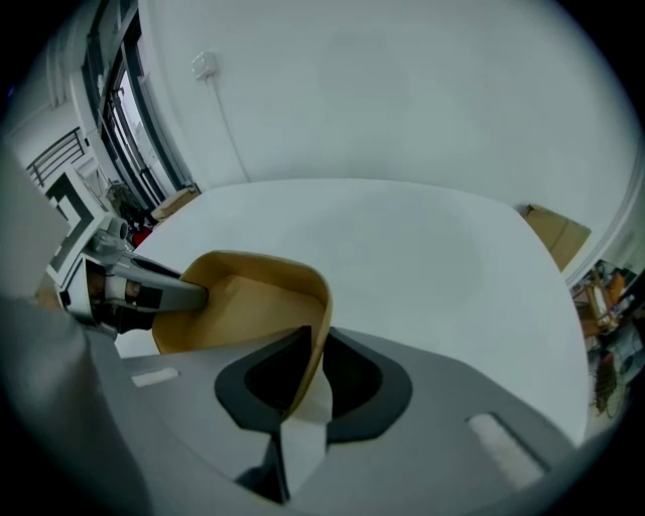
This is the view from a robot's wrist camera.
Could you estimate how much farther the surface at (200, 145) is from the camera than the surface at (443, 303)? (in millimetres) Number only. 364
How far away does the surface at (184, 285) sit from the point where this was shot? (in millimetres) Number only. 129
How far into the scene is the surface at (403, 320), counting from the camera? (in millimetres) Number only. 118
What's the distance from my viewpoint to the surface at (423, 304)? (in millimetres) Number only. 122
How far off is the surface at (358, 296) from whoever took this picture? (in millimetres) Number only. 146
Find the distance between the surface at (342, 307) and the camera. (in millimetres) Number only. 141
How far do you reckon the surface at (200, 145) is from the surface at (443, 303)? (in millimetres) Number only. 913
